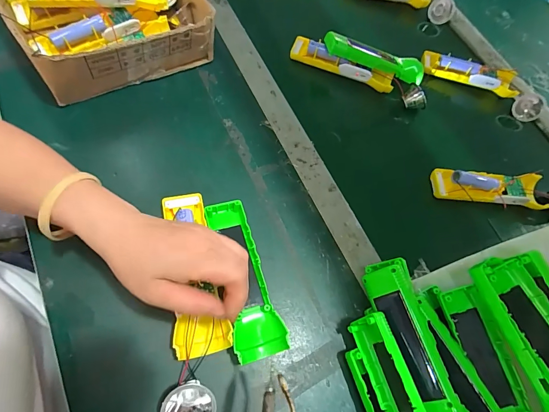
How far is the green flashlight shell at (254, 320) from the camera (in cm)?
34.4
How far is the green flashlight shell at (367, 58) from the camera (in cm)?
49.0
